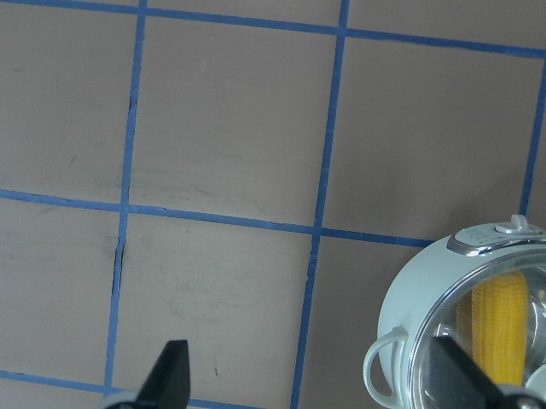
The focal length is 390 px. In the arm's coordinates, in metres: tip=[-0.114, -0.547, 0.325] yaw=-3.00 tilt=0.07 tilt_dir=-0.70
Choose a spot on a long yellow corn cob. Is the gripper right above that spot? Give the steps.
Long yellow corn cob: pixel (499, 298)
Spot straight below the gripper: (297, 238)
Error right in the image ~ 0.196 m
Error up in the image ~ -0.048 m
Image right, in the arm's axes = (cos(yaw), sin(yaw)) = (cos(-3.00), sin(-3.00)) = (-0.990, -0.141)
Image up, in the arm's axes = (-sin(yaw), cos(yaw)) = (0.141, -0.990)
Move = error right * image right + error up * image up = 0.196 * (-0.990, -0.141) + (-0.048) * (0.141, -0.990) = (-0.201, 0.020) m
Target = tip + move = (-0.114, -0.547) + (-0.201, 0.020) = (-0.315, -0.527) m
Length of the move = sqrt((-0.201)**2 + 0.020**2) = 0.202 m
Lined up (within 0.02 m)? 0.202 >= 0.02, so no
